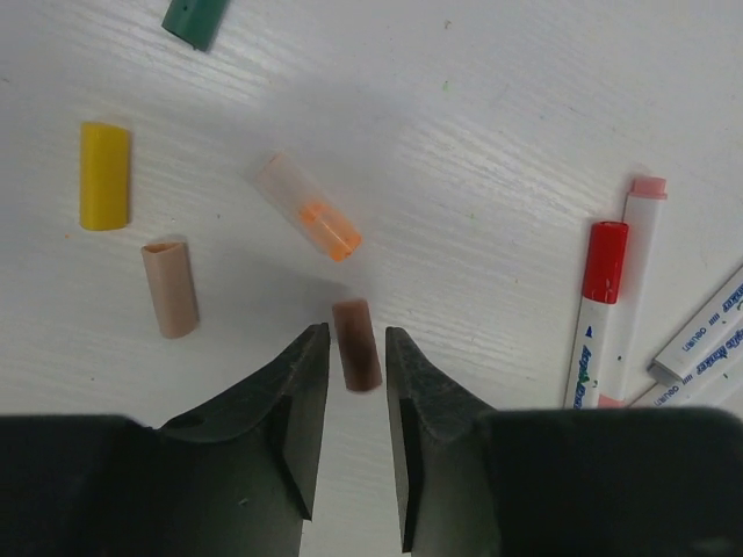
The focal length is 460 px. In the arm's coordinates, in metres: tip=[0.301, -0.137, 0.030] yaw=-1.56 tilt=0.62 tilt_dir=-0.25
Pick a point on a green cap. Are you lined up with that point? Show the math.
Green cap: pixel (192, 20)
Spot straight below the gripper: (351, 321)
Gap right in the picture ≈ -0.043 m
Gap up in the picture ≈ 0.093 m
Picture right, in the arm's axes = (cos(yaw), sin(yaw)) = (cos(-1.56), sin(-1.56)) = (0.011, -1.000)
Picture up, in the arm's axes = (-sin(yaw), cos(yaw)) = (1.000, 0.011)
Move = gap right × picture right + gap up × picture up = -0.043 × (0.011, -1.000) + 0.093 × (1.000, 0.011) = (0.093, 0.044) m
New position = tip + move = (0.301, -0.137) + (0.093, 0.044) = (0.394, -0.093) m
Distance to move = √(0.093² + 0.044²) = 0.103 m
Lined up (within 0.02 m)? 0.103 ≥ 0.02, so no
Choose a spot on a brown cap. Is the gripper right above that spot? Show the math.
Brown cap: pixel (362, 371)
Spot straight below the gripper: (351, 321)
Gap right in the picture ≈ 0.003 m
Gap up in the picture ≈ -0.017 m
Picture right, in the arm's axes = (cos(yaw), sin(yaw)) = (cos(-1.56), sin(-1.56)) = (0.011, -1.000)
Picture up, in the arm's axes = (-sin(yaw), cos(yaw)) = (1.000, 0.011)
Move = gap right × picture right + gap up × picture up = 0.003 × (0.011, -1.000) + (-0.017) × (1.000, 0.011) = (-0.017, -0.003) m
New position = tip + move = (0.301, -0.137) + (-0.017, -0.003) = (0.284, -0.140) m
Distance to move = √((-0.017)² + (-0.003)²) = 0.017 m
Lined up (within 0.02 m)? 0.017 < 0.02, so yes
